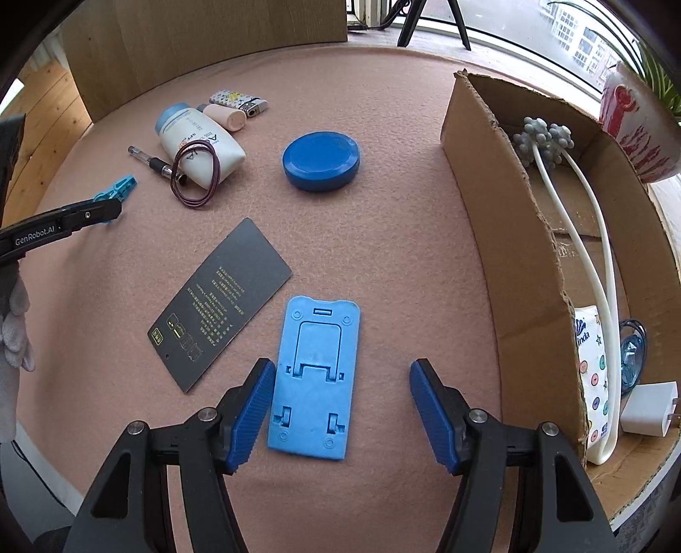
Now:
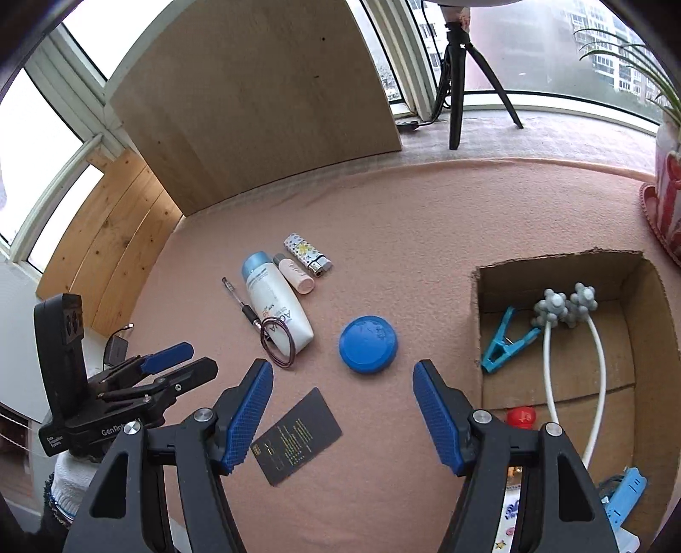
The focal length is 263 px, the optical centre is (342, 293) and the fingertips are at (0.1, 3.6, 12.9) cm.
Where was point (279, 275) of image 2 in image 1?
[203, 115]
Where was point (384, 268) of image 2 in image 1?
[333, 106]
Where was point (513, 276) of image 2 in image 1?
[495, 102]
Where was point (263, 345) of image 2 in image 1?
[173, 190]
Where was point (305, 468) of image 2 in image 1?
[236, 348]
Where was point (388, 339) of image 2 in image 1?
[349, 147]
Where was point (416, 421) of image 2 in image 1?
[403, 244]
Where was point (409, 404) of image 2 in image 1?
[388, 224]
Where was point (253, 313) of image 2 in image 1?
[163, 162]
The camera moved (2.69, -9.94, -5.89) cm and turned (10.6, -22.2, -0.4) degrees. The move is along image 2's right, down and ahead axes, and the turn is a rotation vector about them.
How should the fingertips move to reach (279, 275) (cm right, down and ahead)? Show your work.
In image 1: (203, 115)
Lens distortion: too large to triangulate
Depth ≈ 27.9 cm
Right of the camera = (x - centre x) × depth / focal length = (279 - 342) × 27.9 / 263 = -6.7 cm
Down from the camera = (y - centre y) × depth / focal length = (275 - 293) × 27.9 / 263 = -1.9 cm
Offset = (right, down, depth) - fingertips = (-6.7, -1.9, 27.9) - (0.1, 3.6, 12.9) = (-6.8, -5.5, 15.0) cm
Between the fingers? no
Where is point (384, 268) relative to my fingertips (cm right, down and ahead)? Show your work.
In image 1: (333, 106)
Lens distortion: too large to triangulate
Depth ≈ 25.5 cm
Right of the camera = (x - centre x) × depth / focal length = (384 - 342) × 25.5 / 263 = 4.1 cm
Down from the camera = (y - centre y) × depth / focal length = (268 - 293) × 25.5 / 263 = -2.4 cm
Offset = (right, down, depth) - fingertips = (4.1, -2.4, 25.5) - (0.1, 3.6, 12.9) = (4.0, -6.0, 12.6) cm
Between the fingers? no
